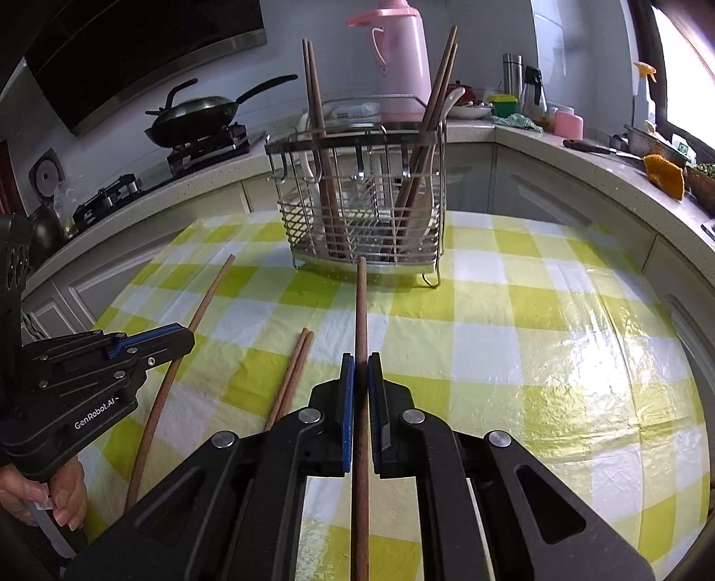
Relative to the camera, the surface at [341, 394] sits at a depth of 88mm.
In camera coordinates, the surface at [487, 78] has a depth of 665mm.
Between the surface at [316, 434] and the surface at [539, 342], the lens is nearest to the surface at [316, 434].
